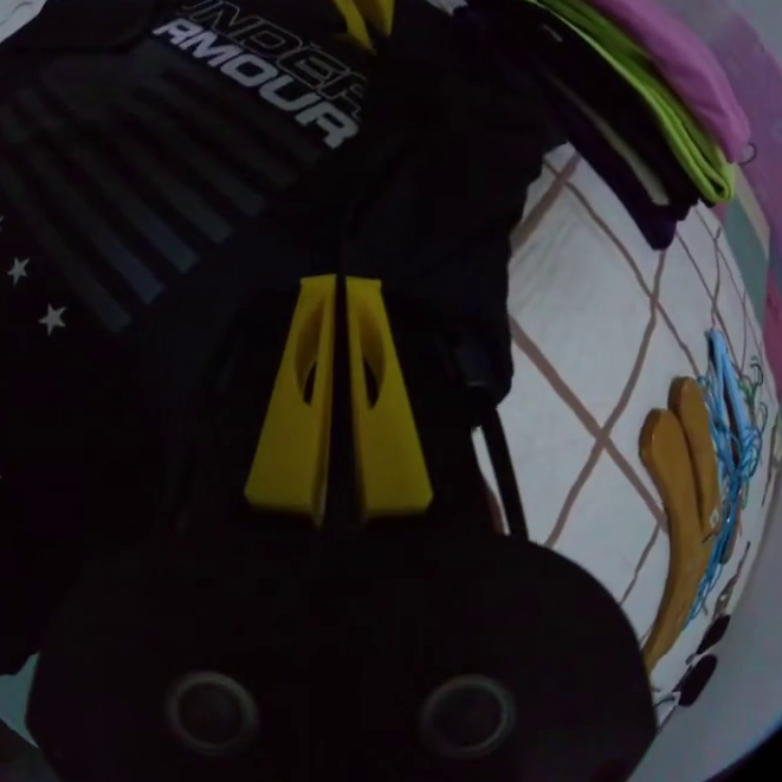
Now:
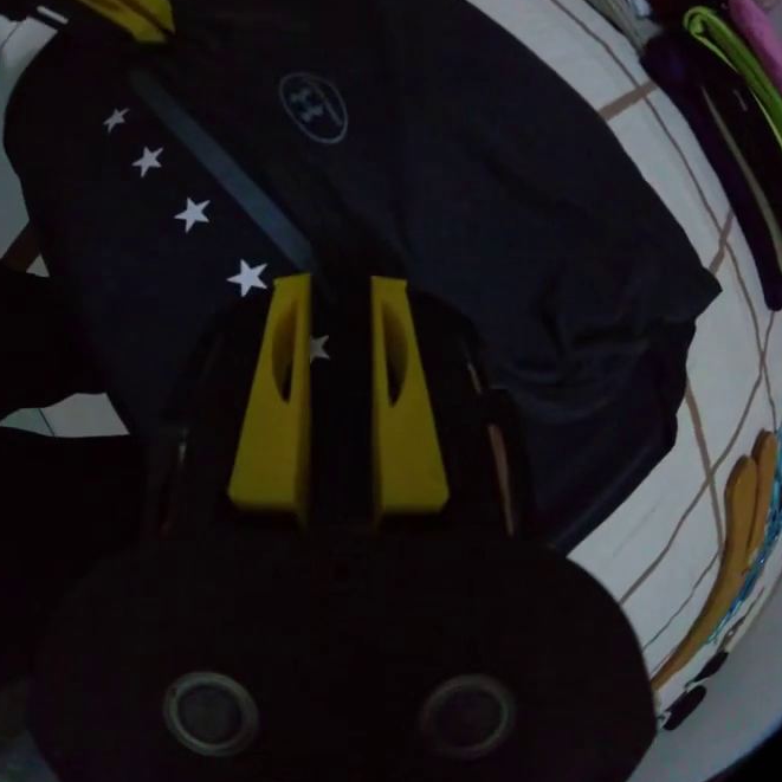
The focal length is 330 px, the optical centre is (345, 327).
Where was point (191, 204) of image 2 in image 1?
out of view
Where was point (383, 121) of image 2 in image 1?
[130, 131]
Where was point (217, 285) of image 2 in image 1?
[2, 277]
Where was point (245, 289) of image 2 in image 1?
[17, 277]
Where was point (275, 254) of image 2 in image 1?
[37, 248]
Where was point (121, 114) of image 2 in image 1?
out of view
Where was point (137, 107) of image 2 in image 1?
out of view
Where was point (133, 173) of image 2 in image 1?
out of view
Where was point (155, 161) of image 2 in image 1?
out of view
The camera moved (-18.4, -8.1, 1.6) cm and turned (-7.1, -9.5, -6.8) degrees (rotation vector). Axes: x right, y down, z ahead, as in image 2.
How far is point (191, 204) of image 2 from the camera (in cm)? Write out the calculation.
In image 1: out of view, so can't triangulate
Estimated depth ≈ 23.5 cm
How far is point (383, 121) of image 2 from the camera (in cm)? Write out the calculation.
In image 1: (130, 131)
Lens distortion: too large to triangulate
Estimated depth ≈ 25.1 cm
